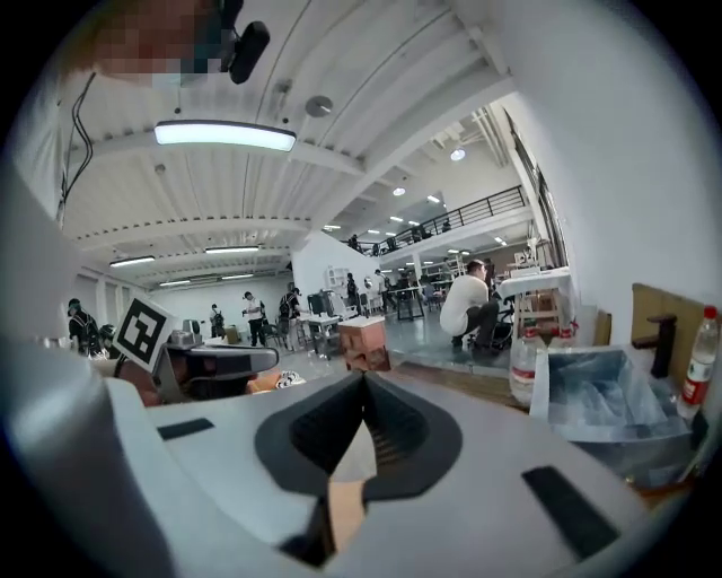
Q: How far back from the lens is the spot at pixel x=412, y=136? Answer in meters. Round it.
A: The depth is 1.40m.
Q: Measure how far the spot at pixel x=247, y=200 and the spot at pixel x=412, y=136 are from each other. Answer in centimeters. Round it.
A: About 255cm, straight-line.
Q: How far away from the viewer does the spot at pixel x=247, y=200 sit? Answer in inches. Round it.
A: About 89in from the camera.
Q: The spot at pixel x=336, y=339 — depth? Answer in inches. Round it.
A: Its depth is about 141in.
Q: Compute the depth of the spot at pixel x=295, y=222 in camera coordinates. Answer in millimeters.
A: Around 3330mm.
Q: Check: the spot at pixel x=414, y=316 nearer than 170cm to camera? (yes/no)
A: no
